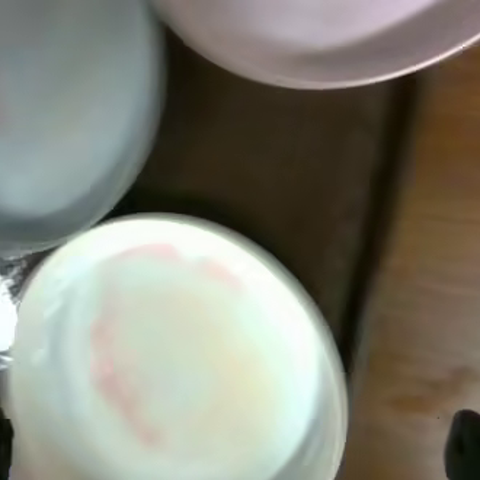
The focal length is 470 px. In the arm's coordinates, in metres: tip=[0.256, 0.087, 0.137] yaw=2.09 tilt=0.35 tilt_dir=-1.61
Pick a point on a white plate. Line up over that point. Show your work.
White plate: pixel (179, 362)
Where the gripper would land: (315, 263)
Error right in the image ≈ -0.071 m
Error up in the image ≈ -0.062 m
Image right, in the arm's axes = (cos(yaw), sin(yaw)) = (cos(2.09), sin(2.09)) = (-0.496, 0.868)
Image up, in the arm's axes = (-sin(yaw), cos(yaw)) = (-0.868, -0.496)
Move = error right × image right + error up × image up = -0.071 × (-0.496, 0.868) + (-0.062) × (-0.868, -0.496) = (0.089, -0.031) m
New position = tip + move = (0.256, 0.087) + (0.089, -0.031) = (0.345, 0.056) m
Length of the move = √(0.089² + (-0.031)²) = 0.094 m
Already lined up (within 0.02 m)? 0.094 ≥ 0.02, so no
